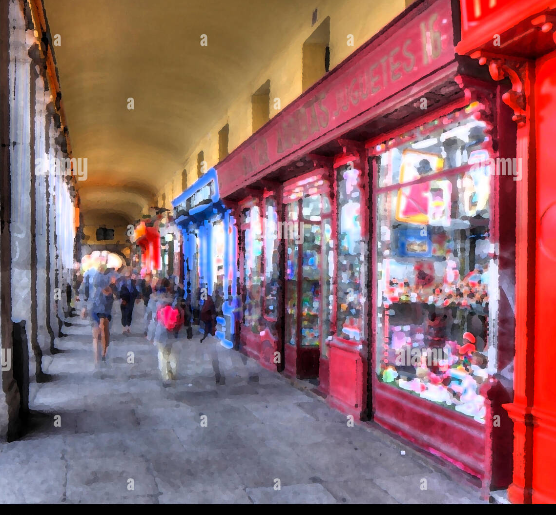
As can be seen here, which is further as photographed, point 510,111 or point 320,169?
point 320,169

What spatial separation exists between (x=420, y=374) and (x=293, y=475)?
1890mm

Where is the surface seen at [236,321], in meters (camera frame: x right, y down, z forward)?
(-0.95, 1.49, 12.12)

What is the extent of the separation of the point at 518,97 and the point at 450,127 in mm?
1216

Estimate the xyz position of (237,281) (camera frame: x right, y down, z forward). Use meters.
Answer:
(-0.94, 0.56, 12.20)

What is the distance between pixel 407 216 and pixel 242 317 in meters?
6.52

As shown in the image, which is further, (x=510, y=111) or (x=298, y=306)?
(x=298, y=306)

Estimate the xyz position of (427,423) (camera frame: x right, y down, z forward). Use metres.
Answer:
(1.56, 1.72, 5.45)

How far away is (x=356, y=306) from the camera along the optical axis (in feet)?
23.0

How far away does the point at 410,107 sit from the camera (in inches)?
214

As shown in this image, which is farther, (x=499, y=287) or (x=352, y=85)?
(x=352, y=85)

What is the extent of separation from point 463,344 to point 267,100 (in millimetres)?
8623

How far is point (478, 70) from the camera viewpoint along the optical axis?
14.4 ft

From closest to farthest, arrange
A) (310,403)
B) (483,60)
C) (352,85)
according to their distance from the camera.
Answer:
1. (483,60)
2. (352,85)
3. (310,403)

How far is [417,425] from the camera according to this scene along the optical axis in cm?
562

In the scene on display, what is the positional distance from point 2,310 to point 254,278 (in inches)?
231

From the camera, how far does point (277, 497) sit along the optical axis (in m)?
4.32

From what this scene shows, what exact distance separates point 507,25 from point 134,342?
11.3m

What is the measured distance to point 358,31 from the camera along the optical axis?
7.34 m

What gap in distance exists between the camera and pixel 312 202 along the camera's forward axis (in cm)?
872

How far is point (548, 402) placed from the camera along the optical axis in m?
3.96

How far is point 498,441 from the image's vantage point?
4.32 metres

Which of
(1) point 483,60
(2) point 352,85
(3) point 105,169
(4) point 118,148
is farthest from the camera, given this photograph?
(3) point 105,169
